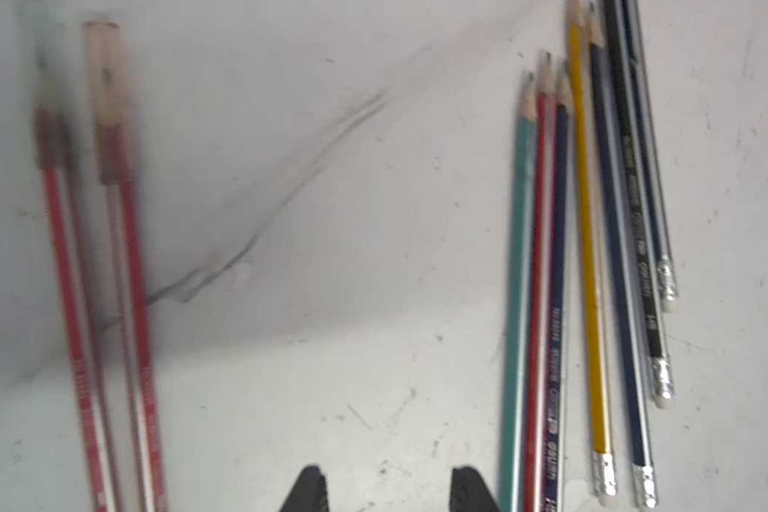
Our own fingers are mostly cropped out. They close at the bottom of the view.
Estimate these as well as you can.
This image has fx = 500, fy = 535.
**Calculate the tool-frame translation, excluding approach, that aligns the gripper with the peach cap @ [103, 63]. A rough figure will do. Reply in plain English.**
About 93 mm to the left and 57 mm up.

**Report the distance the peach cap @ [103, 63] lies ahead of the fingertips along the gripper's heading. A rough figure will do. Reply in plain English.**
99 mm ahead.

